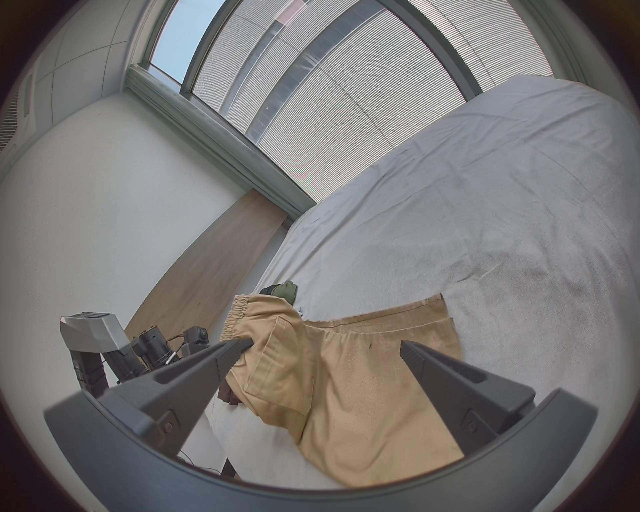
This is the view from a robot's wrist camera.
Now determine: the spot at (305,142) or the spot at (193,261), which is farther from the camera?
The spot at (305,142)
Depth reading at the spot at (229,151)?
1.111 metres
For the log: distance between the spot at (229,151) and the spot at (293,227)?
0.789 metres
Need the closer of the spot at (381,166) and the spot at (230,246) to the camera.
The spot at (381,166)
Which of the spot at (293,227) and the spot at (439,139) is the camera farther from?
The spot at (293,227)
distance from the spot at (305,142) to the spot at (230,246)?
0.888 metres
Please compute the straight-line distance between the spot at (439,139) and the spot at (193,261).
1.364 metres
